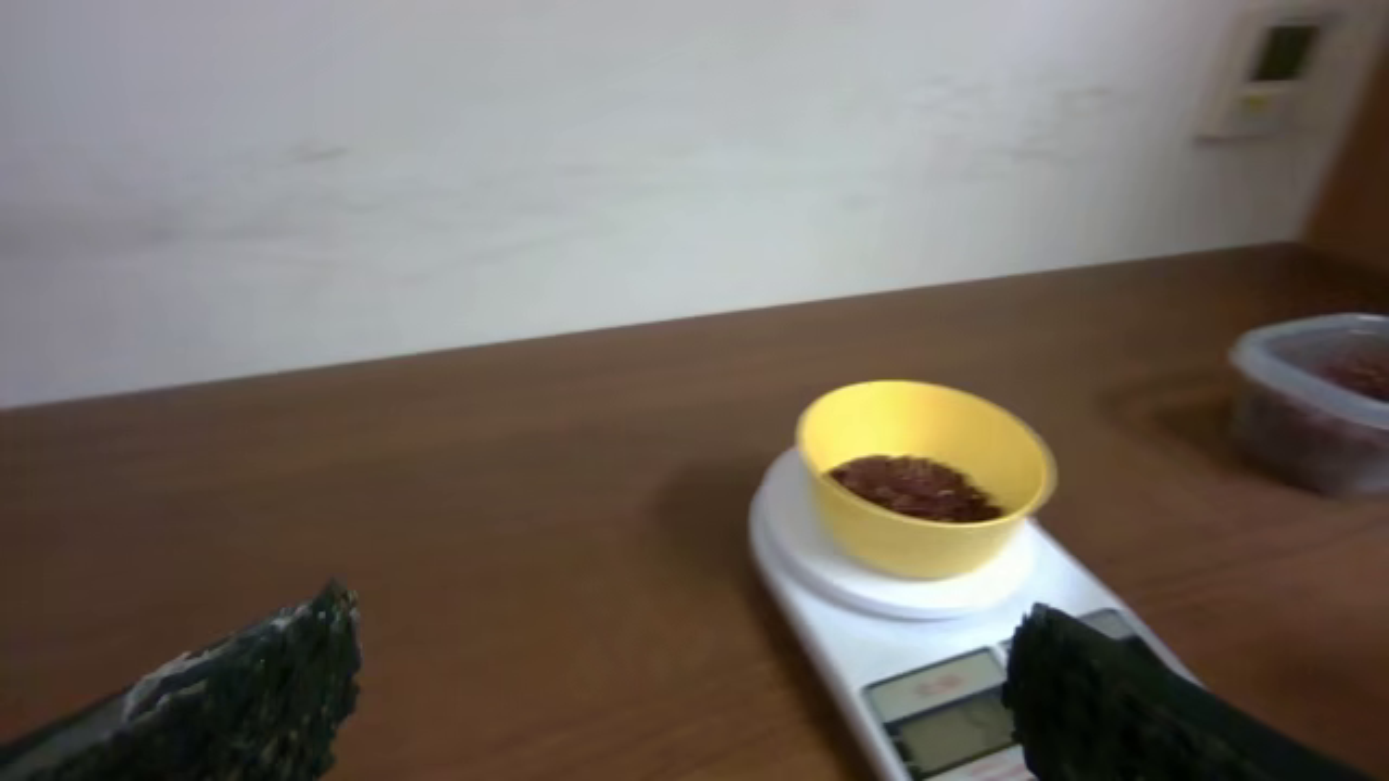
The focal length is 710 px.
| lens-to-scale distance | 32cm |
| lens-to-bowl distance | 40cm |
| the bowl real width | 11cm |
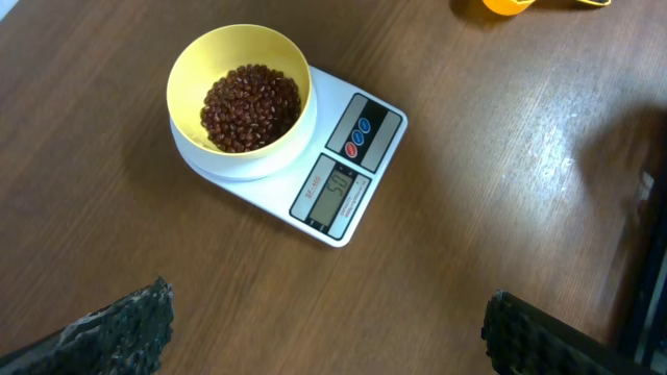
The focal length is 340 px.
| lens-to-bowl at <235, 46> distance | 31cm |
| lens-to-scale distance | 32cm |
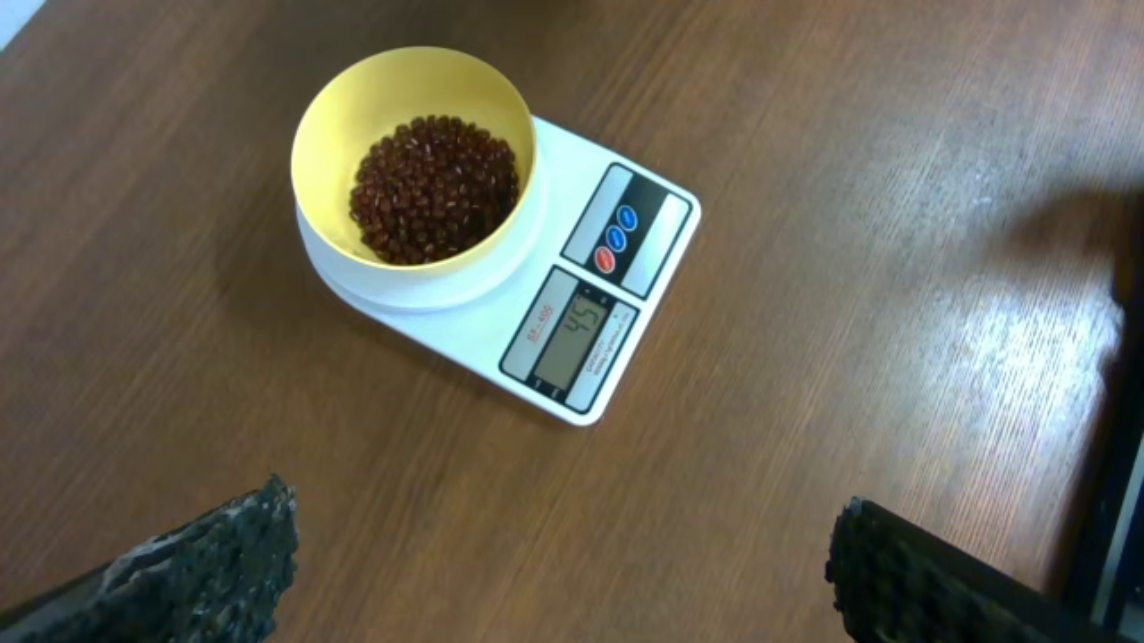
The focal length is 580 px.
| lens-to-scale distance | 32cm |
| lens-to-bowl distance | 31cm |
